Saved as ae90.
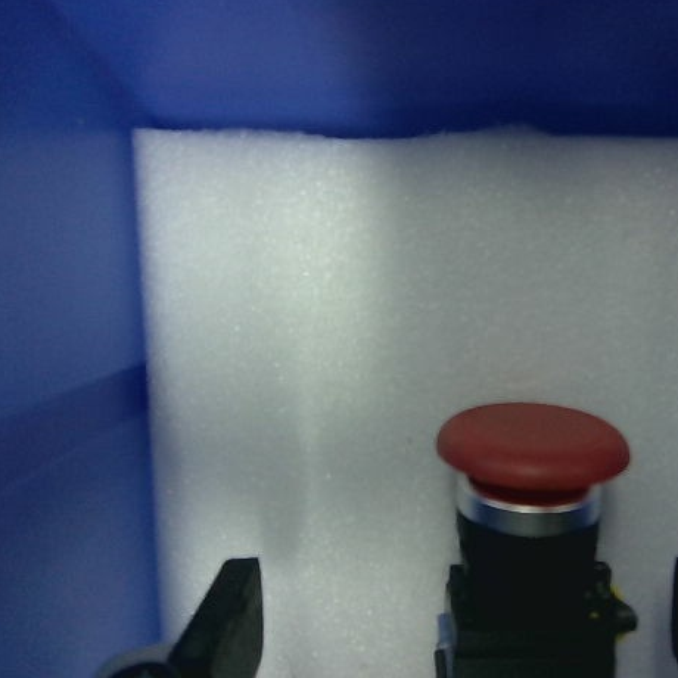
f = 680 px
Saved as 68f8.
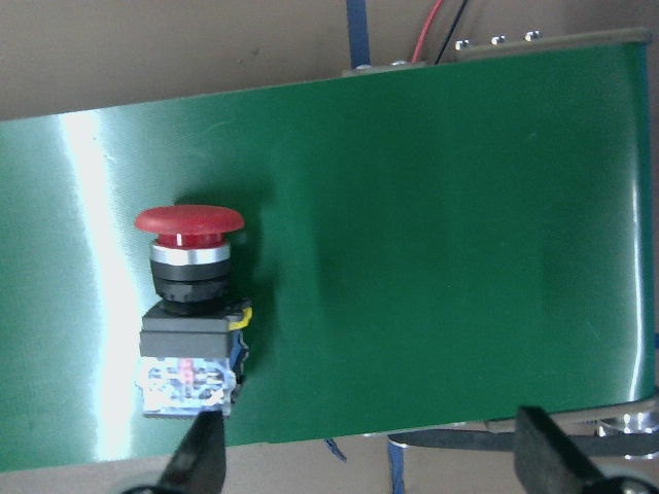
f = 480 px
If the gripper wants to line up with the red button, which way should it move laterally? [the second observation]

left

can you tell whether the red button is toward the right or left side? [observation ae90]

right

